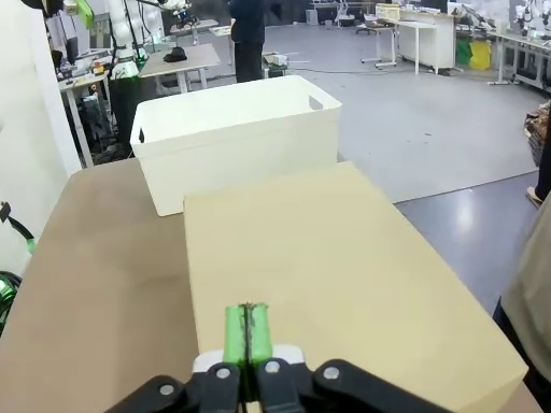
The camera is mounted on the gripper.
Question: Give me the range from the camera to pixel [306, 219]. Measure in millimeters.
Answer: Around 398 millimeters.

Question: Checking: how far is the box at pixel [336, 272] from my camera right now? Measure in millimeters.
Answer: Around 330 millimeters.

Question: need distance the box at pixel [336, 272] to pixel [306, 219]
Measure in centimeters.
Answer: Around 8.3 centimeters.

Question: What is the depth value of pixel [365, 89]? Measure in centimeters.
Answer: Around 440.5 centimeters.

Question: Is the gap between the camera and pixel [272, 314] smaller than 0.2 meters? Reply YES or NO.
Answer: NO.

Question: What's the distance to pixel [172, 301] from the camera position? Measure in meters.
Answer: Around 0.480 meters.

